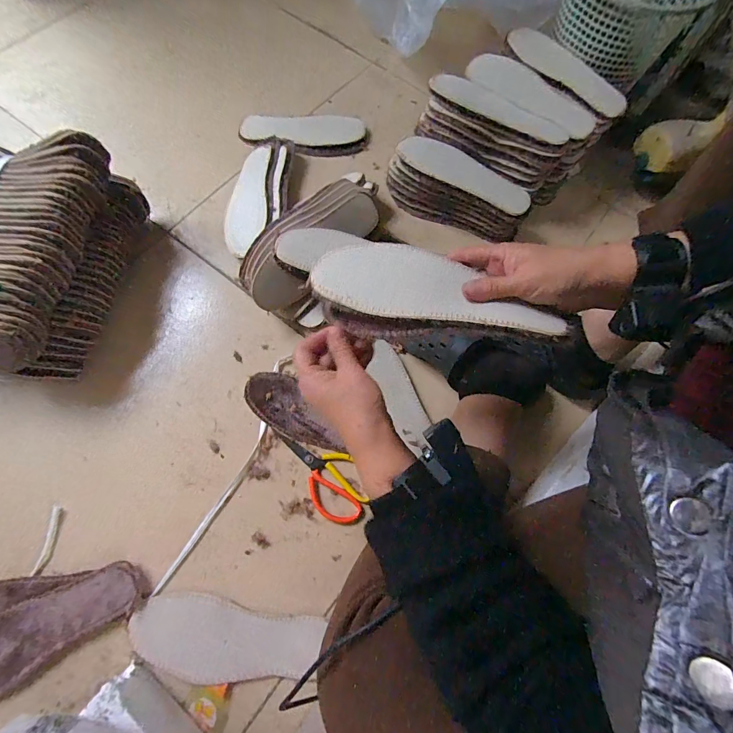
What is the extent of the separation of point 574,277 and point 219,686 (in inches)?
24.26

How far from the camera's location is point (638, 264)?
31.0cm

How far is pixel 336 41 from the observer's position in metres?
0.847

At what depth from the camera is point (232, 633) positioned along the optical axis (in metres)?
0.481

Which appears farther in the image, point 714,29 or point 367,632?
point 714,29

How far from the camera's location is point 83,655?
1.583 ft

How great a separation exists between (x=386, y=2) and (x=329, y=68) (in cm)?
16.7

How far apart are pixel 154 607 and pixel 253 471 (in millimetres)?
200

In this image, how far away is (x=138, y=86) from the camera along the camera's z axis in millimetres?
788

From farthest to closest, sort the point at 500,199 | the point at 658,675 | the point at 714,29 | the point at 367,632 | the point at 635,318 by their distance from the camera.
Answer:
1. the point at 714,29
2. the point at 500,199
3. the point at 367,632
4. the point at 635,318
5. the point at 658,675

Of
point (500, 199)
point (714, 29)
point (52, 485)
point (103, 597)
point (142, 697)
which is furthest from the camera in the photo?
point (714, 29)

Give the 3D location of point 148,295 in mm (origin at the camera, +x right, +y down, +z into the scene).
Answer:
(-364, -119, 618)

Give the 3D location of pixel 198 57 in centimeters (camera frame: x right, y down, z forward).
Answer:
(-37.1, -68.3, 82.0)

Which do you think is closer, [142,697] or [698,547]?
[698,547]

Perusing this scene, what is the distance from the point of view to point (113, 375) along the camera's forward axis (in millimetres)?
574

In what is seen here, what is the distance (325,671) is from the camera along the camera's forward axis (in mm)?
325

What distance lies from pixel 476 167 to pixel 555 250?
1.342ft

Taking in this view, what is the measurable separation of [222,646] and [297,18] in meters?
1.216

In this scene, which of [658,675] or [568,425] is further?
[568,425]

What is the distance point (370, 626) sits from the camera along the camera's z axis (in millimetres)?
331

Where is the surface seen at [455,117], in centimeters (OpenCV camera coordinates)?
(14.9, -41.9, 62.3)

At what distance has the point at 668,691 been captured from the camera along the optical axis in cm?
11.2

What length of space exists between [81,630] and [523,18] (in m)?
1.257
